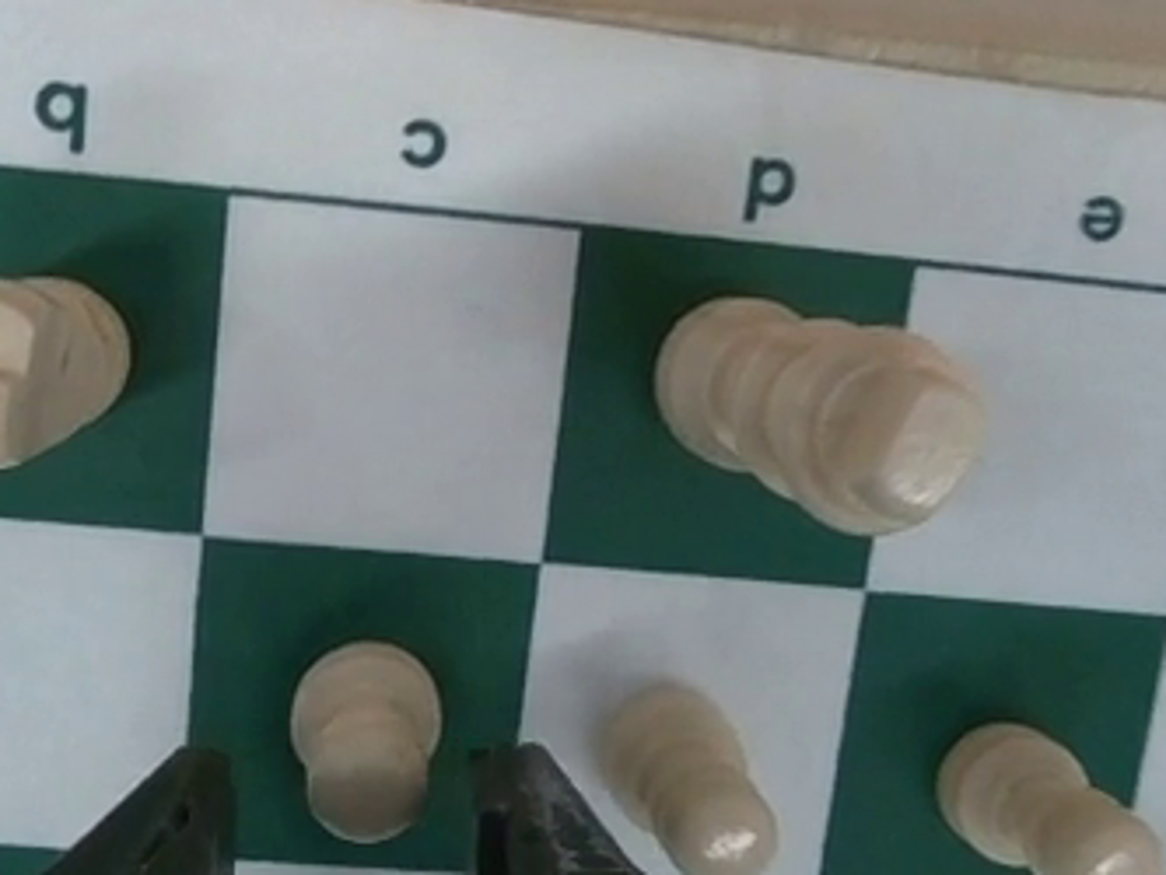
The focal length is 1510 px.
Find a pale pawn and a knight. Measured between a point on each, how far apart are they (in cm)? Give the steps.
Pale pawn: at (369, 726), depth: about 15.0 cm
Knight: at (8, 365), depth: about 12.3 cm
Offset in the image plane: about 4.3 cm
Depth offset = 15.0 - 12.3 = 2.7 cm
Distance = sqrt(offset in the image plane^2 + depth offset^2) = sqrt(4.3^2 + 2.7^2) = 5.1 cm
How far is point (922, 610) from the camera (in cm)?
17.0
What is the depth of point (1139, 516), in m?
0.170
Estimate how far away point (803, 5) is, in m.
0.144
